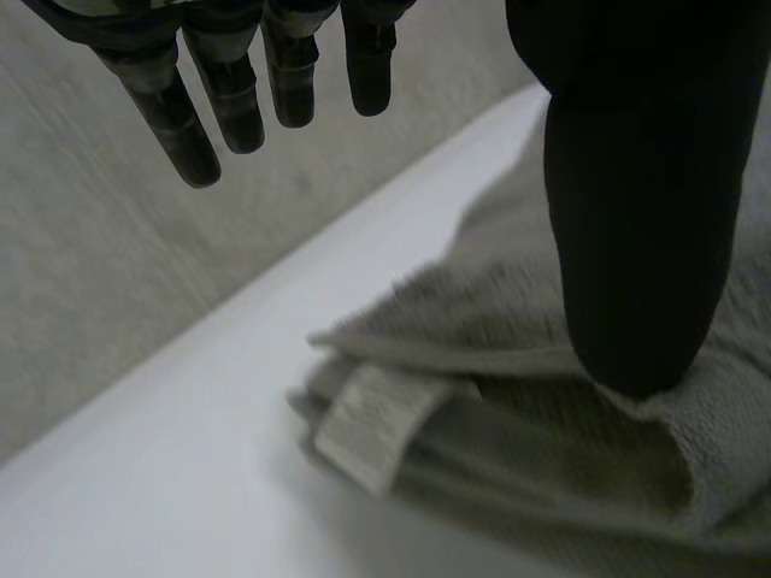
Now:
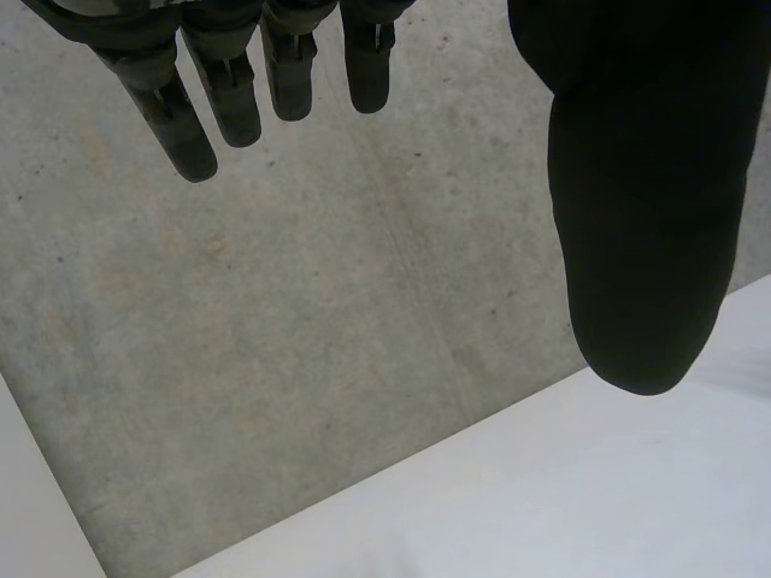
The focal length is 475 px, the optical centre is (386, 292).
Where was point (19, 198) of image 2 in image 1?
out of view
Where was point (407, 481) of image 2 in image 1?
[117, 396]
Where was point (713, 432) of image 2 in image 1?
[426, 216]
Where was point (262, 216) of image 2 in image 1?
out of view
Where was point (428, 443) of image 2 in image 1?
[153, 350]
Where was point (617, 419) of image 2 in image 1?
[345, 247]
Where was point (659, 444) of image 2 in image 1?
[375, 247]
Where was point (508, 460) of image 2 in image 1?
[229, 327]
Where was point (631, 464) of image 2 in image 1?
[345, 274]
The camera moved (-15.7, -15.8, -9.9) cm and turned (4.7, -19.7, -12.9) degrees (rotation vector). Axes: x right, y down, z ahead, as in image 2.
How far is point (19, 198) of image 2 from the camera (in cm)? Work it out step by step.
Match in image 1: out of view, so can't triangulate
Estimated depth ~ 61.6 cm
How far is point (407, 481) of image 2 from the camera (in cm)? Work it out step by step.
Match in image 1: (117, 396)
Lens distortion: small
With the camera's turn undone = (117, 396) rotated by (-4.7, 19.7, 12.9) degrees = (282, 383)
Disparity in x = 282 - 407 = -125 px
Pixels from centre = 282 - 386 = -104 px
Depth = (focal length * move right - pixels from centre * move ahead) / disparity = (475 * (-15.7) - (-104) * (-9.9)) / (-125) = (-7457.5 - 1029.6) / (-125) = -8487.1 / (-125) = 67.9 cm
